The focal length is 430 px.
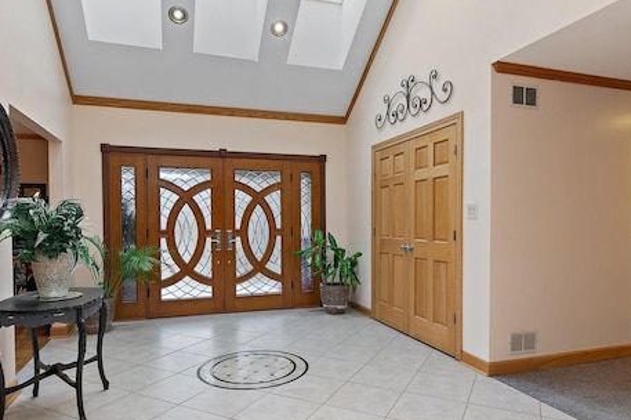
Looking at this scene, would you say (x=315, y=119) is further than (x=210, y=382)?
Yes

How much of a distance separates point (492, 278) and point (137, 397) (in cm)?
272

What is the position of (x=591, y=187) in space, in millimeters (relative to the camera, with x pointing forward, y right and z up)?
(3612, 2274, 186)

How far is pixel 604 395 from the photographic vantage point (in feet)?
9.76

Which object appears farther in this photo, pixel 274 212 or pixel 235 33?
pixel 274 212

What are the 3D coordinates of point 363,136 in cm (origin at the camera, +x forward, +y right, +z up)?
(546, 60, 92)

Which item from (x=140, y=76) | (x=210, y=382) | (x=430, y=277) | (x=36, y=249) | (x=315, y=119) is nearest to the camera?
(x=36, y=249)

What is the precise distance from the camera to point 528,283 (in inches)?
135

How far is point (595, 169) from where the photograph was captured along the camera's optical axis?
11.9 ft

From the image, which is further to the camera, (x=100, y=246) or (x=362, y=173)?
(x=362, y=173)

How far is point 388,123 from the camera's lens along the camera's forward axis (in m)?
4.81

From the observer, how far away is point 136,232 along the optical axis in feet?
16.7

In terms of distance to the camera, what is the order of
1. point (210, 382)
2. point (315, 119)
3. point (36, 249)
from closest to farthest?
1. point (36, 249)
2. point (210, 382)
3. point (315, 119)

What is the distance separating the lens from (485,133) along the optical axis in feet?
11.0

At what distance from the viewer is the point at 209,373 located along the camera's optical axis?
11.2 ft

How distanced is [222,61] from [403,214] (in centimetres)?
262

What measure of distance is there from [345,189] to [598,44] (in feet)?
11.3

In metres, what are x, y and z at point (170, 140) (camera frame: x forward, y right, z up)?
(5.23, -1.75, 0.84)

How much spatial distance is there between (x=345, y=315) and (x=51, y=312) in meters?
3.49

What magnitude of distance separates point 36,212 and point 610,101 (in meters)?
4.39

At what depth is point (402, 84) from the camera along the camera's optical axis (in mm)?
4523

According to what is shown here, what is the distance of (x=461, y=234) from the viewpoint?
12.0 ft

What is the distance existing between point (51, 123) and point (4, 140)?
1.25 meters
